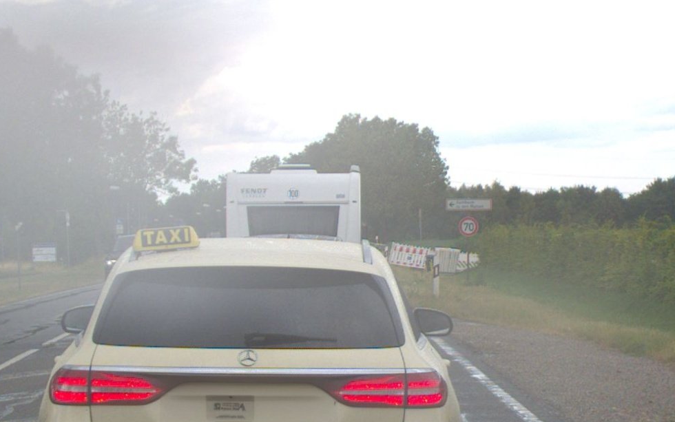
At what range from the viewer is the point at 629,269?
58723mm

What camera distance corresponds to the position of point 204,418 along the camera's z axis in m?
9.37

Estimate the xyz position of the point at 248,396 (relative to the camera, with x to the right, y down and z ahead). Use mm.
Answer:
(-350, 726, 9283)

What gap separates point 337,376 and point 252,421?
1.26ft

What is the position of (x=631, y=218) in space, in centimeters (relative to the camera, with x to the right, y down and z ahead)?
(751, 19, 6033)

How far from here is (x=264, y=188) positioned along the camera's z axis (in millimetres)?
39541

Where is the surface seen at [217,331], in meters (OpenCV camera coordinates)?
(-0.48, 0.48, 9.40)

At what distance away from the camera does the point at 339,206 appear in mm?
39480

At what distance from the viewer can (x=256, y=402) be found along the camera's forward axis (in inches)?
369

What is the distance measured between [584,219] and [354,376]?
201 feet

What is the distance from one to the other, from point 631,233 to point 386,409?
49.7m

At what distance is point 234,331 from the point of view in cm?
941

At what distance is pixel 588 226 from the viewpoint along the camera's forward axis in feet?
227

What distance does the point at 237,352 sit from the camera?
365 inches

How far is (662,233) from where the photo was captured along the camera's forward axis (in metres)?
53.4
